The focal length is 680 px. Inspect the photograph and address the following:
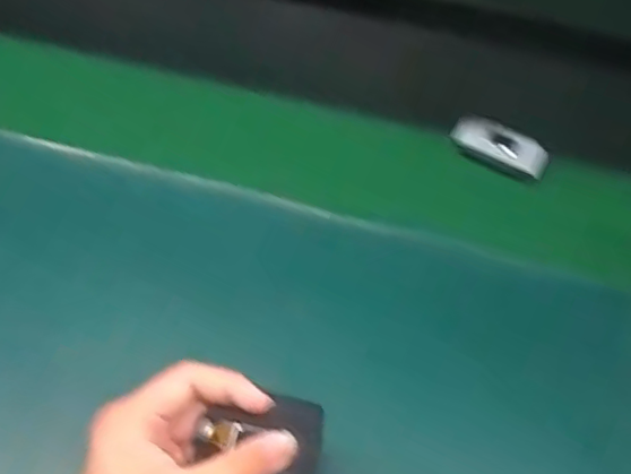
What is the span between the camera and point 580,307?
1.799 feet

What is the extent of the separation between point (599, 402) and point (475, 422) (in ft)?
0.32

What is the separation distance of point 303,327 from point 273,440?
215 mm

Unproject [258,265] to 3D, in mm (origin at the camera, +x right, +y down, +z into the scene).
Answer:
(-48, 24, 570)

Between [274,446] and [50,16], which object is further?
[50,16]

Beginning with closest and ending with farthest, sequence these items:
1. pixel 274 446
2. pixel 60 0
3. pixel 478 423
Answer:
pixel 274 446 → pixel 478 423 → pixel 60 0

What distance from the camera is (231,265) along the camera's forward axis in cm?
56.2

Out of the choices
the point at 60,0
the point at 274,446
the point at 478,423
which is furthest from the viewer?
the point at 60,0

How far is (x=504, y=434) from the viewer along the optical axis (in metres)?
0.54

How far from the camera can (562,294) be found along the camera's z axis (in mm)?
559

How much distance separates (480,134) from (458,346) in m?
0.19

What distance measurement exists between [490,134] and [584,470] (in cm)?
29.2

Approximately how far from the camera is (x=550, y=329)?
0.55 metres

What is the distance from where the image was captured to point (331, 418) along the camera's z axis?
1.886 feet

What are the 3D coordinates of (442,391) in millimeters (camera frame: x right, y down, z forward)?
(106, 129, 571)

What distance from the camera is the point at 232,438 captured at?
37.9 centimetres

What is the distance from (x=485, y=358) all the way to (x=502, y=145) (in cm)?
19.2

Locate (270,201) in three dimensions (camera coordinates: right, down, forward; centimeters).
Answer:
(-3.7, -2.9, 56.9)

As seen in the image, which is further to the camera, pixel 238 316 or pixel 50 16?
pixel 50 16

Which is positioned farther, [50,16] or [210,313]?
[50,16]

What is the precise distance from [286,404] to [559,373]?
24.9 centimetres

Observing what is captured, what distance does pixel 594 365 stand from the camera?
0.53 metres

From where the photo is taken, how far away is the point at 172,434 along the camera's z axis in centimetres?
37.6
